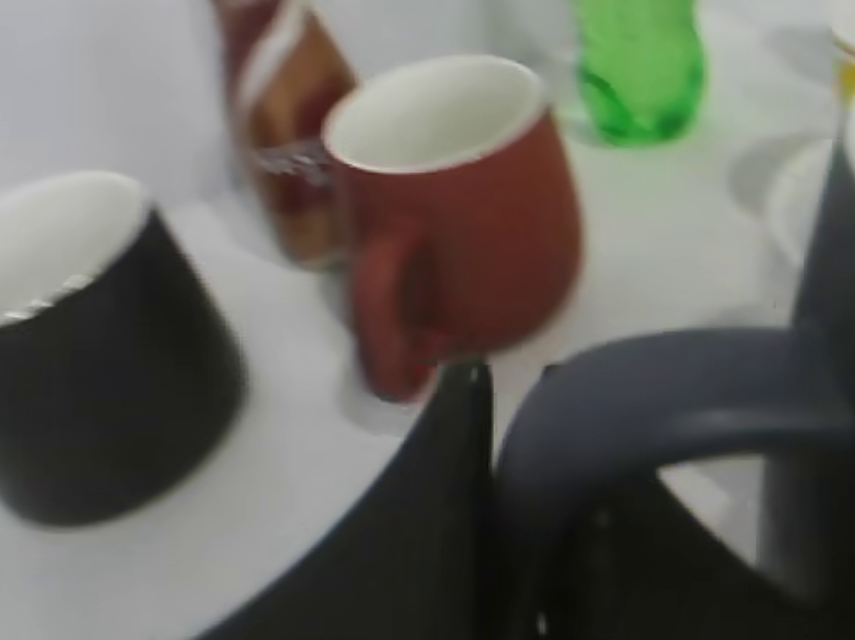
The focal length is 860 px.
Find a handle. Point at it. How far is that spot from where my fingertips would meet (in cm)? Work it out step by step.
Where the fingertips would meet: at (513, 450), depth ≈ 12.0 cm
Handle: at (637, 408), depth ≈ 7.8 cm
Forward = object depth - fingertip depth = 7.8 - 12.0 = -4.2 cm
Right of the fingertips ≈ 1.0 cm
Down from the fingertips ≈ -1.6 cm
Distance = √(forward² + right² + down²) = √((-4.2)² + 1.0² + (-1.6)²) = 4.6 cm
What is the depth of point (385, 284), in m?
0.262
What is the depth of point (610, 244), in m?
0.352
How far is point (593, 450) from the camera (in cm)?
7.9
